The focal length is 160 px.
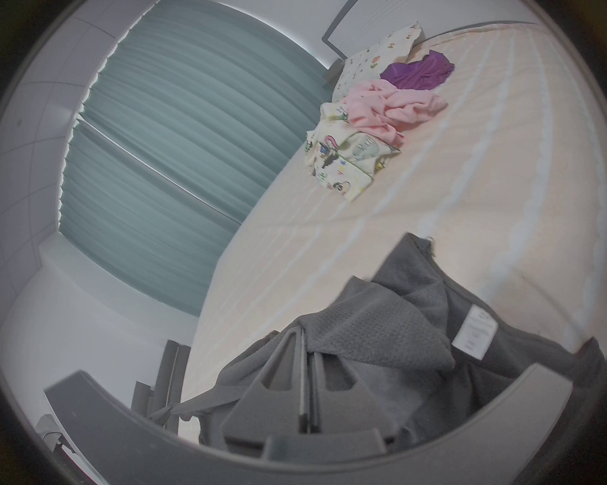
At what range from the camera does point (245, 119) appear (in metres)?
1.16

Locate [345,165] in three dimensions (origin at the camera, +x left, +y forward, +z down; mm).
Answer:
(-73, 263, -133)

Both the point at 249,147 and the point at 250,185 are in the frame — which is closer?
the point at 249,147

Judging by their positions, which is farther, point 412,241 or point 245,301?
point 245,301

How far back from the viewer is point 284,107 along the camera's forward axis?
1203mm

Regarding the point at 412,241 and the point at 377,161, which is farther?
the point at 377,161

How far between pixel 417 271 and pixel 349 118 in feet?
0.82

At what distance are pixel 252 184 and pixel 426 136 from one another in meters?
1.49

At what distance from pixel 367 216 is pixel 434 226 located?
0.09 m

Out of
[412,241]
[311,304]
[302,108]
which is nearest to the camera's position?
[412,241]

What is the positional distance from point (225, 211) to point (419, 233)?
5.361ft

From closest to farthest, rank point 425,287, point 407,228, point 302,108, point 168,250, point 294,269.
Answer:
point 425,287
point 407,228
point 294,269
point 302,108
point 168,250

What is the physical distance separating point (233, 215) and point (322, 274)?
152.4 centimetres

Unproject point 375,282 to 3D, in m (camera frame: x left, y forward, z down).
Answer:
(-0.063, 0.135, 0.035)

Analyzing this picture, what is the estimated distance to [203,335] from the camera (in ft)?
1.90

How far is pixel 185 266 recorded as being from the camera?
161.8 cm

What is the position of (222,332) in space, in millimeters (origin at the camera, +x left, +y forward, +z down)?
(231, 406, 256)

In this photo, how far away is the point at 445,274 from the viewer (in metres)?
0.10

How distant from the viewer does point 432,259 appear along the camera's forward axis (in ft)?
0.38

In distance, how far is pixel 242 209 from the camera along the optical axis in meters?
1.53

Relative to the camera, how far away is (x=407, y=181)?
0.591 ft

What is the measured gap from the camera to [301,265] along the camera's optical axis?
0.903 ft

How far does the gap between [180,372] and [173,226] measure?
1.64m
